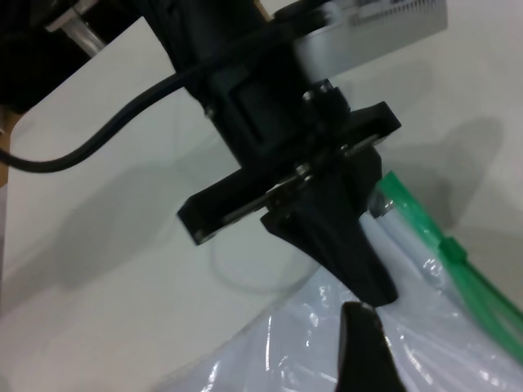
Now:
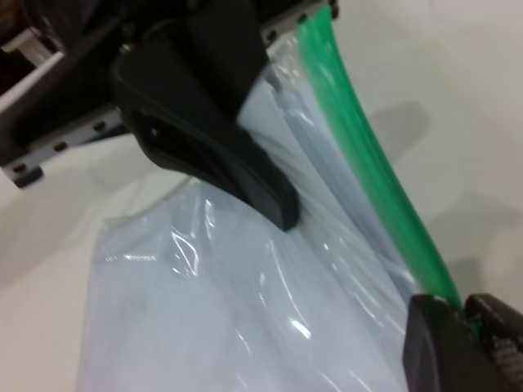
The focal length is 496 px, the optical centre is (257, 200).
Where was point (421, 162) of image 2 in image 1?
[515, 173]
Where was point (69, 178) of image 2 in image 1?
[163, 173]
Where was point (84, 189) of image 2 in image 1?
[180, 184]
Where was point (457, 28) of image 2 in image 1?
out of view
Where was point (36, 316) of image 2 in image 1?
[147, 298]
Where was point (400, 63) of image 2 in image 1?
[490, 75]
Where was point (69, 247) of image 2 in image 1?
[172, 238]
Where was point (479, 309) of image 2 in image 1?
on the gripper
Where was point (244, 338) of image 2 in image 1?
hidden
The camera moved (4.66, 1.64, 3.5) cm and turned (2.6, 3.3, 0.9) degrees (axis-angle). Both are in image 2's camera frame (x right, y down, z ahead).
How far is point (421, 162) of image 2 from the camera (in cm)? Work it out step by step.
In image 1: (515, 173)
Lens distortion: small
Without the rotation = (515, 173) rotated by (-2.6, -3.3, -0.9) degrees = (479, 192)
Disparity in x = 479 − 421 = 58 px
Pixels from centre = 479 − 257 = 222 px
Depth = (focal length × move right − pixels from centre × move ahead) / disparity = (496 × 4.66 − 222 × 3.5) / 58 = (2311.36 − 777) / 58 = 1534.36 / 58 = 26.5 cm
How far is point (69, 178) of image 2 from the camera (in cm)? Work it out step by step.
In image 1: (163, 173)
Lens distortion: small
Without the rotation = (163, 173) rotated by (-2.6, -3.3, -0.9) degrees = (133, 197)
Disparity in x = 133 − 69 = 64 px
Pixels from centre = 133 − 257 = -124 px
Depth = (focal length × move right − pixels from centre × move ahead) / disparity = (496 × 4.66 − (-124) × 3.5) / 64 = (2311.36 − (-434)) / 64 = 2745.36 / 64 = 42.9 cm
